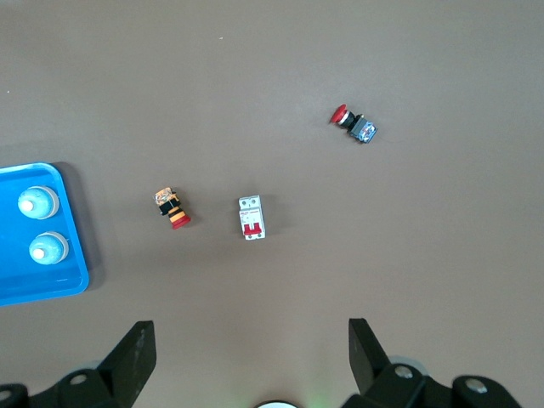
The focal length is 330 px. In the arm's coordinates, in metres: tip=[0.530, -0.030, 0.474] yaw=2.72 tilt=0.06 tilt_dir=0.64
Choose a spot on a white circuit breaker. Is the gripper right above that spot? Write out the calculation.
White circuit breaker: pixel (252, 221)
Going straight down, the gripper lands at: (273, 193)
Gap right in the image: about -0.036 m
Gap up in the image: about -0.039 m
Image right, in the arm's axes = (cos(yaw), sin(yaw)) = (cos(2.72), sin(2.72)) = (-0.912, 0.409)
Image up, in the arm's axes = (-sin(yaw), cos(yaw)) = (-0.409, -0.912)
Move = gap right * image right + gap up * image up = -0.036 * (-0.912, 0.409) + (-0.039) * (-0.409, -0.912) = (0.049, 0.021) m
Target = tip + move = (0.530, -0.030) + (0.049, 0.021) = (0.579, -0.009) m
Distance to move = sqrt(0.049^2 + 0.021^2) = 0.053 m
Lined up (within 0.02 m)? 0.053 >= 0.02, so no
